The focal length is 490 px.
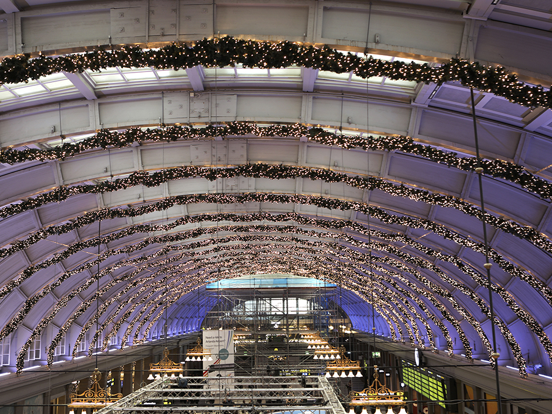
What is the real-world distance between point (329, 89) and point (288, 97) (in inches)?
42.4

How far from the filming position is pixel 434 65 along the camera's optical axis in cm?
1014

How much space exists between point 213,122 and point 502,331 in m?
18.6

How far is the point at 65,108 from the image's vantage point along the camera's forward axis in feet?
41.5

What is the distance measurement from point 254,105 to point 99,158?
5861mm

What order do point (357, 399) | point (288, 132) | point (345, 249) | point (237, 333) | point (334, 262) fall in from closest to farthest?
point (288, 132), point (357, 399), point (345, 249), point (334, 262), point (237, 333)

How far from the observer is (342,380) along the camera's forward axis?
168ft

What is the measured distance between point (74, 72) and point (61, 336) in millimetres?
25258

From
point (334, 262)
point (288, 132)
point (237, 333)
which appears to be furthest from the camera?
point (237, 333)

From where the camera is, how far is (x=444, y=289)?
2752cm

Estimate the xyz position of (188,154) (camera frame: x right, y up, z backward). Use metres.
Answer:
(-2.76, 1.64, -15.44)

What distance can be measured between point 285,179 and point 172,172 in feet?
17.0

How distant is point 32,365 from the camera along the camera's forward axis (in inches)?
1192

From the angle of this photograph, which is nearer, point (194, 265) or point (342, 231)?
point (342, 231)

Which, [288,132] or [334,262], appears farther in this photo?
[334,262]

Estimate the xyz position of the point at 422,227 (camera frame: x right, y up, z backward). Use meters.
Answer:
(5.40, -0.76, -18.33)

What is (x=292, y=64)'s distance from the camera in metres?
8.86

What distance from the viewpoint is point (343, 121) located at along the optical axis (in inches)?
497

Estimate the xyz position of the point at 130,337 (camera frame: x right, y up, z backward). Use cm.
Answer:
(-1335, -1190, -4515)

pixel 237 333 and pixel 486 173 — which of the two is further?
pixel 237 333

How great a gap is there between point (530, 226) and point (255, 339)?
33.7 meters

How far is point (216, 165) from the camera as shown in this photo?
49.9ft

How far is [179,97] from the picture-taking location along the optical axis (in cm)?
1249
